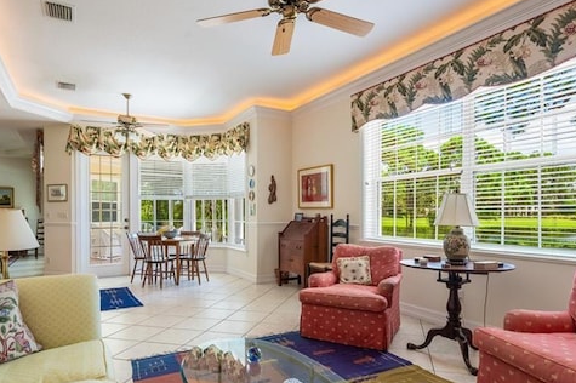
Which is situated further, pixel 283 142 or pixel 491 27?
pixel 283 142

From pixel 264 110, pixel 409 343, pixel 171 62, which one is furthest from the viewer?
pixel 264 110

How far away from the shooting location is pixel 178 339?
3.28m

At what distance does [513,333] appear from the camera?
2.06 m

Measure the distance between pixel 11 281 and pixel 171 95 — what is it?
3.88 metres

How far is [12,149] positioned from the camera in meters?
9.64

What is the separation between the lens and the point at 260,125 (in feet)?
19.6

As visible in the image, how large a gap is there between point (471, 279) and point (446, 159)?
1224mm

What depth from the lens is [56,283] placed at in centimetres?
219

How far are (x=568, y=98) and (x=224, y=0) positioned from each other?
2804mm

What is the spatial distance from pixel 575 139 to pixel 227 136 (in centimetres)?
511

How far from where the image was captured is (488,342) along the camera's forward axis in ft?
6.75

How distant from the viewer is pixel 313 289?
3.36 metres

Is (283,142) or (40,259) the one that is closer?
(283,142)

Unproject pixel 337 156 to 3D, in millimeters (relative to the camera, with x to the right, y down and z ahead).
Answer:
(690, -468, 5163)

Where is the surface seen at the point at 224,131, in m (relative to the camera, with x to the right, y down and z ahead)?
(-1.17, -1.10, 6.98)

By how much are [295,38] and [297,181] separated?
2.67 meters

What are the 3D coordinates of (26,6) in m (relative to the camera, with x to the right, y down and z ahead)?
(-2.15, -1.51, 3.17)

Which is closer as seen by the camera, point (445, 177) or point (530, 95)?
point (530, 95)

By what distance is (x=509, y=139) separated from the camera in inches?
128

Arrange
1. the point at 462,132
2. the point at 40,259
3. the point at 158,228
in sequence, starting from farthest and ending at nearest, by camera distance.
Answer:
the point at 40,259 > the point at 158,228 > the point at 462,132

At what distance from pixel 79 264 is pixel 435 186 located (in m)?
5.83

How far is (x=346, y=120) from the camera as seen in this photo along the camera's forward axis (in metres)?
5.00
